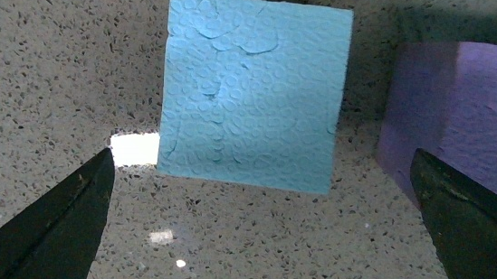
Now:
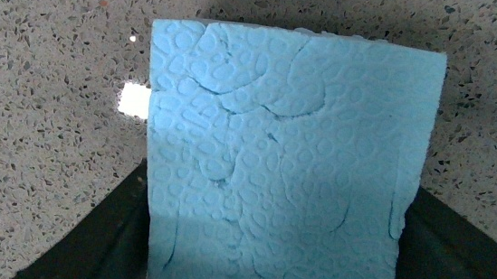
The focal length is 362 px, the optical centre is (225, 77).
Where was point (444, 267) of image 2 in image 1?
on the gripper
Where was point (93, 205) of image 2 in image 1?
on the gripper
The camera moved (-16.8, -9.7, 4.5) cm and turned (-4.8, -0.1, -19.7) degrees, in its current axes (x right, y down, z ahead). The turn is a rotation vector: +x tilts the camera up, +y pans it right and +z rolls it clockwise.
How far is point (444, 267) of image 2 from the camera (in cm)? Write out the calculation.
In image 1: it moves with the camera, so can't triangulate
Depth ≈ 7.1 cm
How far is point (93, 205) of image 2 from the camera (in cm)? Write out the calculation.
In image 1: it moves with the camera, so can't triangulate
Depth ≈ 7.3 cm
